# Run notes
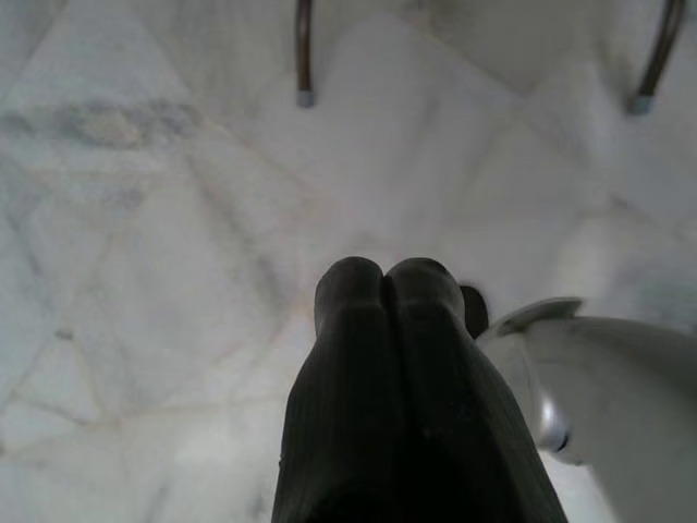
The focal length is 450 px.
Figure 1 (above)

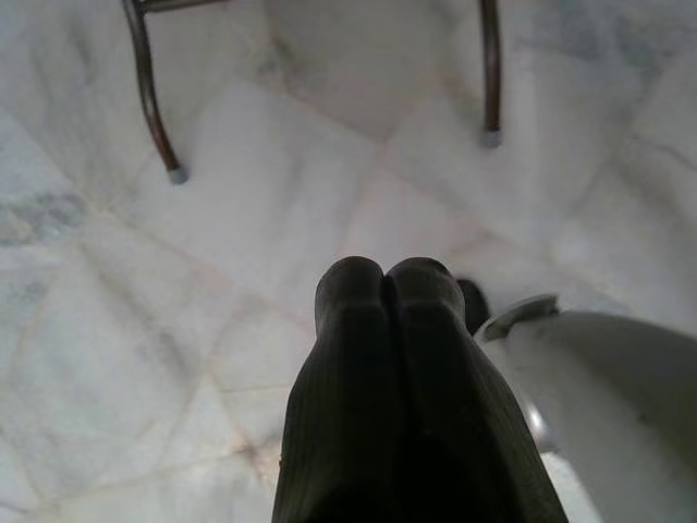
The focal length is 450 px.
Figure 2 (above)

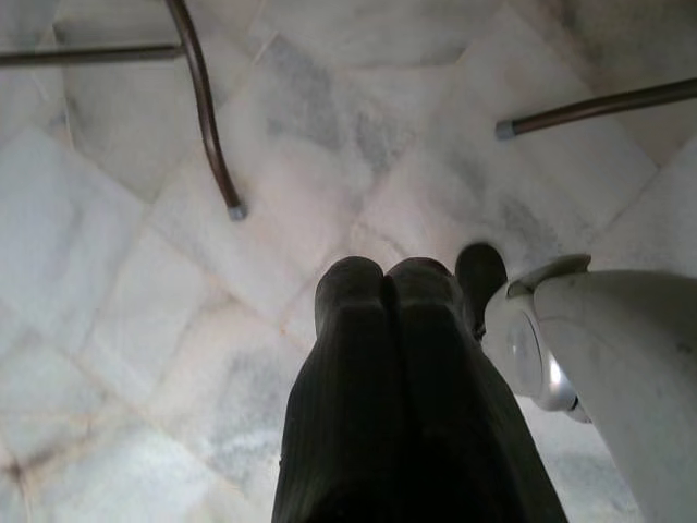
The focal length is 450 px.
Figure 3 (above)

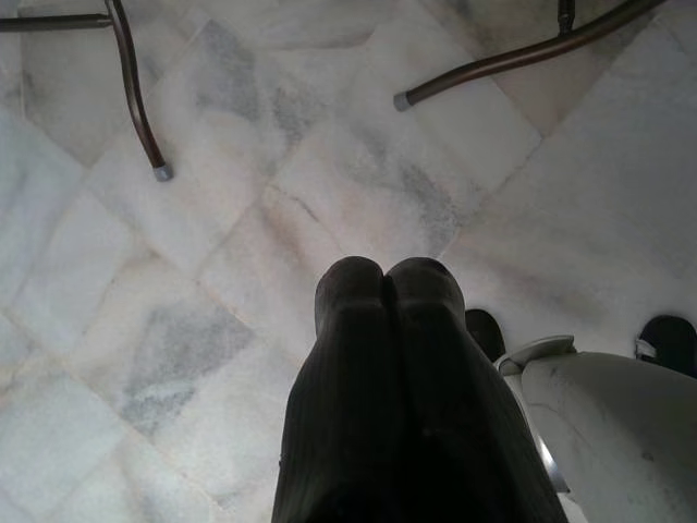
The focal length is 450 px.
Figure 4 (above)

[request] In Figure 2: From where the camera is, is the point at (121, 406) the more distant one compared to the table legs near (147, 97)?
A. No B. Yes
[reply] B.
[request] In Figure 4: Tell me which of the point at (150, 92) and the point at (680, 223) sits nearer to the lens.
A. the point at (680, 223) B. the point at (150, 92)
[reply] A.
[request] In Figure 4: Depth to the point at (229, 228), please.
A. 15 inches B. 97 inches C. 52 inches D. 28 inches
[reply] D.
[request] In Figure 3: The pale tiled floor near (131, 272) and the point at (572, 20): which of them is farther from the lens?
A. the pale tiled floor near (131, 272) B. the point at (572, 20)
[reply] A.
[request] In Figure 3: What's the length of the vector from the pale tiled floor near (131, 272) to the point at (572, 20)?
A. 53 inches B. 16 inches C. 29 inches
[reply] C.
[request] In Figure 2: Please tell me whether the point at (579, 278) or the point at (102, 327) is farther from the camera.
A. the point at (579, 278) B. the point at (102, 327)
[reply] B.
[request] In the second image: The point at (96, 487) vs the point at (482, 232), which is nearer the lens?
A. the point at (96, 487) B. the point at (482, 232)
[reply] B.
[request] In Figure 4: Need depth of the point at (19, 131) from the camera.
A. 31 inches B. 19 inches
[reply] A.
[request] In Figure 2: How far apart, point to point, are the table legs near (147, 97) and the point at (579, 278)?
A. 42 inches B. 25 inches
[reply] B.
